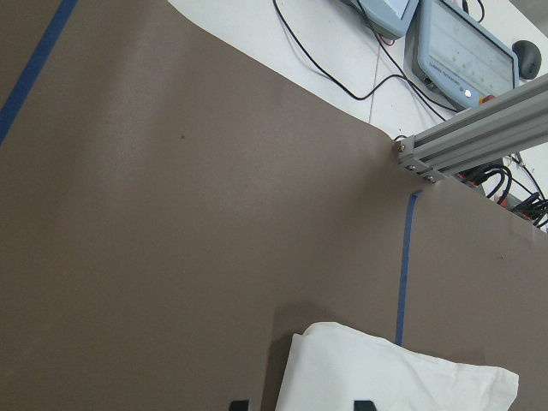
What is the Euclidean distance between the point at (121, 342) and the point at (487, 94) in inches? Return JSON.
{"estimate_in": 31.5}
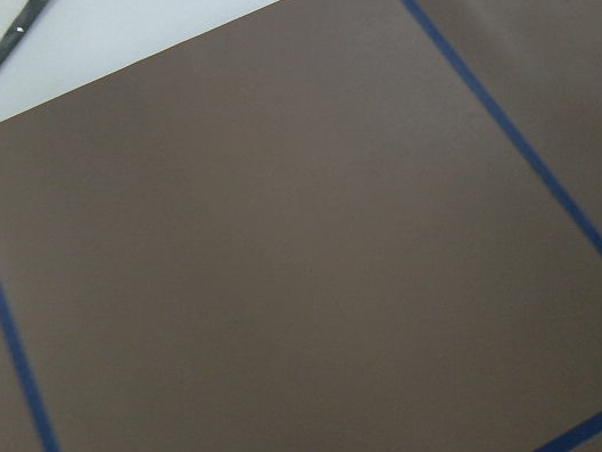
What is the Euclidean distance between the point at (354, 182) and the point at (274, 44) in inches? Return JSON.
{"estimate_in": 5.5}
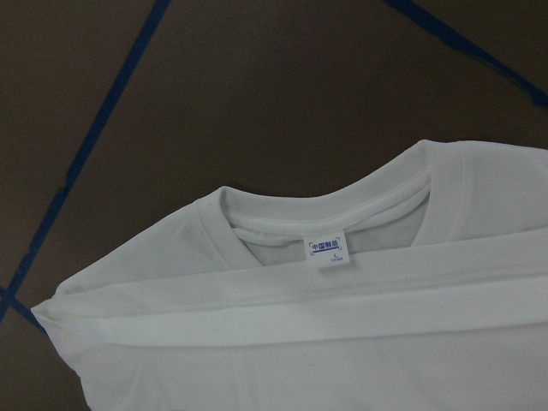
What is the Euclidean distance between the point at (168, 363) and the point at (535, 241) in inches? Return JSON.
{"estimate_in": 11.6}
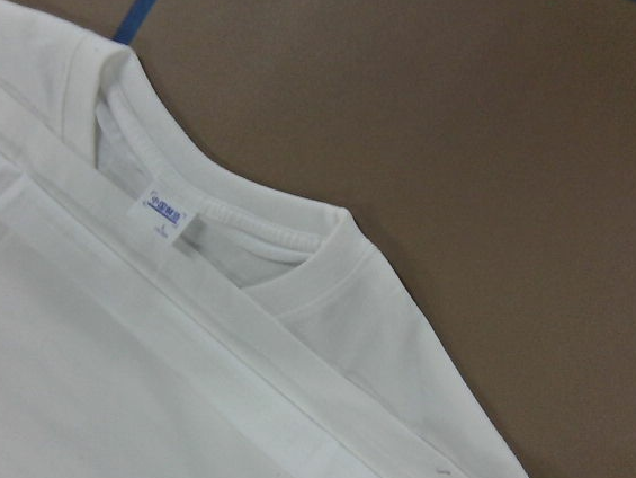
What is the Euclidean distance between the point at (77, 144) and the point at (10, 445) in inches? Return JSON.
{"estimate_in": 8.0}
